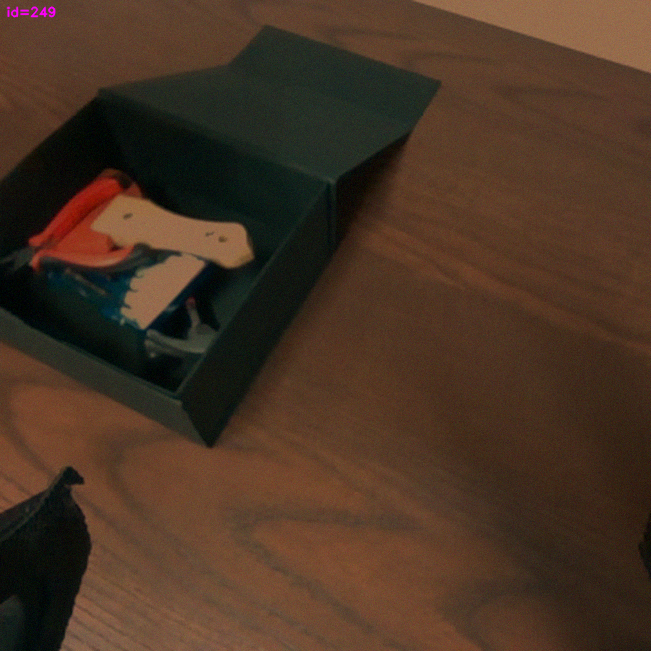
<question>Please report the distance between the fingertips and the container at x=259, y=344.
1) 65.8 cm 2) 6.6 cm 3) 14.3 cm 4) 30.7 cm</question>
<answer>4) 30.7 cm</answer>
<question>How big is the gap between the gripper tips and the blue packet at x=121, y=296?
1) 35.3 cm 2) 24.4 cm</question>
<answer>1) 35.3 cm</answer>
